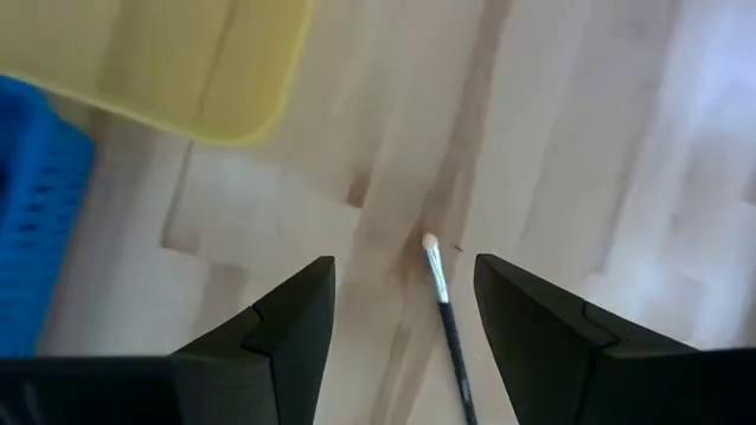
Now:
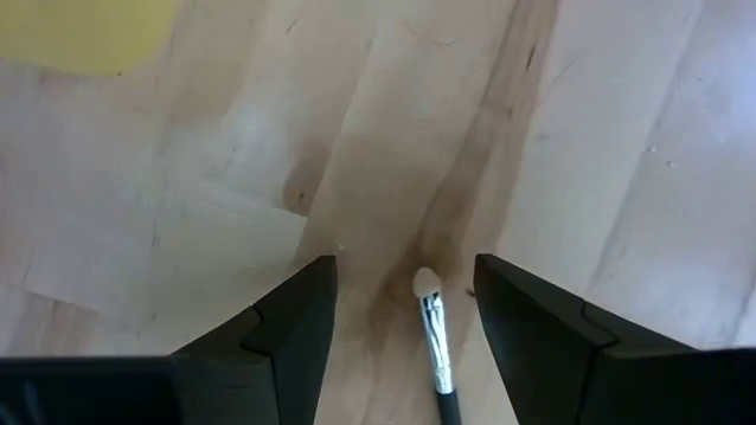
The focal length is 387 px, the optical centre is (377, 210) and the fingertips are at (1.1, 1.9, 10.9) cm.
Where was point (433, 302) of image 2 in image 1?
[433, 251]
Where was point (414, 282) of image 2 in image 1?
[423, 241]
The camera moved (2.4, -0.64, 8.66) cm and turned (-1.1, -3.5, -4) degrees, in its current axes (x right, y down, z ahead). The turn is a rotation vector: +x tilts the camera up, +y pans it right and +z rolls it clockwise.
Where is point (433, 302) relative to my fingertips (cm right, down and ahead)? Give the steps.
Same point in image 1: (433, 251)
Lens distortion: small
Without the rotation = (433, 251) rotated by (1.1, 3.5, 4) degrees = (454, 249)
Shift in y = 249 - 302 = -53 px
Pixels from centre = 249 - 210 = 39 px
Depth = (focal length * move down - pixels from centre * move ahead) / shift = (387 * (-0.64) - 39 * 8.66) / (-53) = (-247.68 - 337.74) / (-53) = -585.42 / (-53) = 11.0 cm
Right of the camera = (x - centre x) * depth / focal length = (433 - 377) * 11.0 / 387 = 1.6 cm
Down from the camera = (y - centre y) * depth / focal length = (302 - 210) * 11.0 / 387 = 2.6 cm
From the fingertips = (right, down, depth) - fingertips = (1.6, 2.6, 11.0) - (1.1, 1.9, 10.9) = (0.5, 0.7, 0.1) cm
Between the fingers? yes
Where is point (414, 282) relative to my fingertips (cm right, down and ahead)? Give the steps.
Same point in image 1: (423, 241)
Lens distortion: small
Without the rotation = (423, 241) rotated by (1.1, 3.5, 4) degrees = (445, 238)
Shift in y = 238 - 282 = -44 px
Pixels from centre = 238 - 210 = 28 px
Depth = (focal length * move down - pixels from centre * move ahead) / shift = (387 * (-0.64) - 28 * 8.66) / (-44) = (-247.68 - 242.48) / (-44) = -490.16 / (-44) = 11.1 cm
Right of the camera = (x - centre x) * depth / focal length = (414 - 377) * 11.1 / 387 = 1.1 cm
Down from the camera = (y - centre y) * depth / focal length = (282 - 210) * 11.1 / 387 = 2.1 cm
From the fingertips = (right, down, depth) - fingertips = (1.1, 2.1, 11.1) - (1.1, 1.9, 10.9) = (0.0, 0.2, 0.2) cm
Between the fingers? yes
